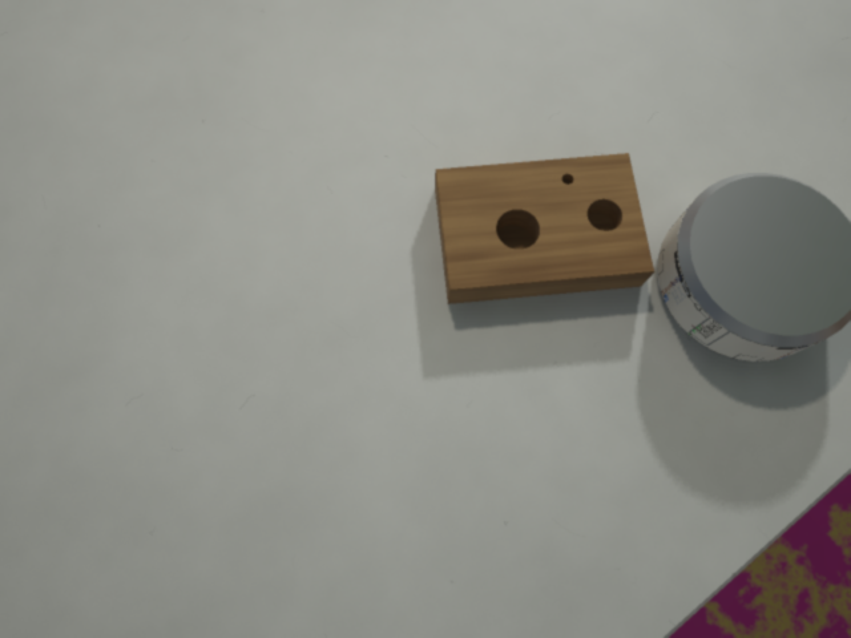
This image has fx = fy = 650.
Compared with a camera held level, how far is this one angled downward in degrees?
73 degrees
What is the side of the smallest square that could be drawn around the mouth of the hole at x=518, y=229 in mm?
21 mm
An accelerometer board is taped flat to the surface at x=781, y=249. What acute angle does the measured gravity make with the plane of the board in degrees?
90 degrees
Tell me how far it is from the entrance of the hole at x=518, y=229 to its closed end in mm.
18 mm
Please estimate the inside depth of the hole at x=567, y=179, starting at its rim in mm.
5 mm
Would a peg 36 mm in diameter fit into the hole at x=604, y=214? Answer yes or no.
No
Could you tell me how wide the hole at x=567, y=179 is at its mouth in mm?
6 mm
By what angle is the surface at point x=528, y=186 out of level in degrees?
0 degrees
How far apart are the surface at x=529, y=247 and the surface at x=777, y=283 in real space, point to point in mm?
109 mm
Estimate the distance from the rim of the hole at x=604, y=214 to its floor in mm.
14 mm
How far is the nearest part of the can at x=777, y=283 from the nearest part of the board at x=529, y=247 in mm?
7 mm
